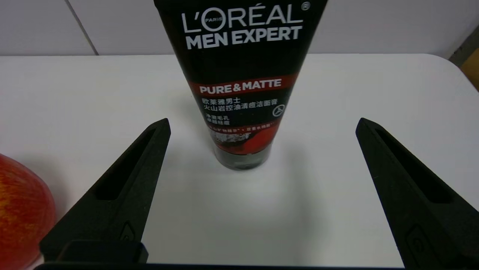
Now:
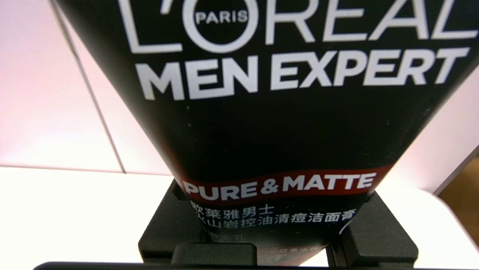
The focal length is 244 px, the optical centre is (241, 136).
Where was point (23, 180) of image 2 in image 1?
out of view
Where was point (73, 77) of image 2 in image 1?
out of view
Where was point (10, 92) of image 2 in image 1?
out of view
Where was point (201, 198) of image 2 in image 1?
on the gripper
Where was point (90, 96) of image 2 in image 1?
out of view
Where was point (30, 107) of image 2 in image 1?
out of view
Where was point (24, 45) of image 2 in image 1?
out of view
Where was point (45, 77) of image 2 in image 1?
out of view
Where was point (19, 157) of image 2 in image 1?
out of view
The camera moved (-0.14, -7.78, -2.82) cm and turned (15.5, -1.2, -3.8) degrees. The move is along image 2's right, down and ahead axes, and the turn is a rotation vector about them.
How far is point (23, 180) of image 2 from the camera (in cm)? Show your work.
Same point in image 1: out of view, so can't triangulate
Depth ≈ 31.1 cm
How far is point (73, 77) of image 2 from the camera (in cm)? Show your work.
Same point in image 1: out of view, so can't triangulate
Depth ≈ 22.8 cm
